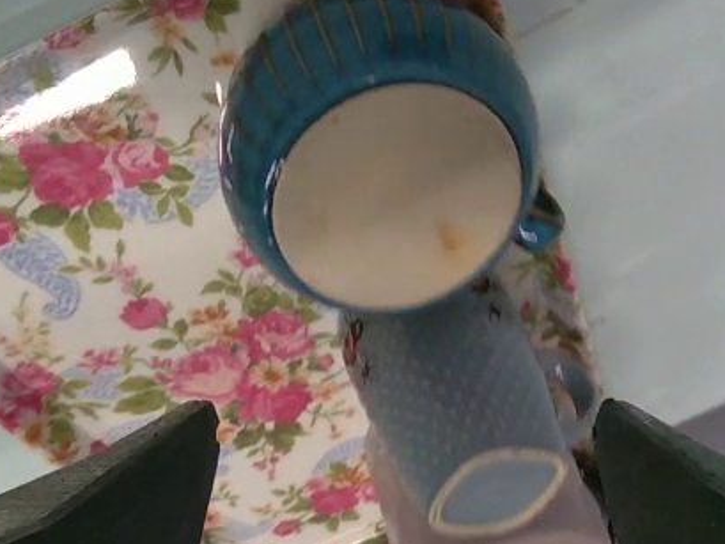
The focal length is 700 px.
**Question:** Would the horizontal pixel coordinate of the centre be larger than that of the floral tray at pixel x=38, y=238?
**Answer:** Yes.

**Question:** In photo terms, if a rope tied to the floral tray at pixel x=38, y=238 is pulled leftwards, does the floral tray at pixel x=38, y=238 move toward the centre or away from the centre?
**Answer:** Away from the centre.

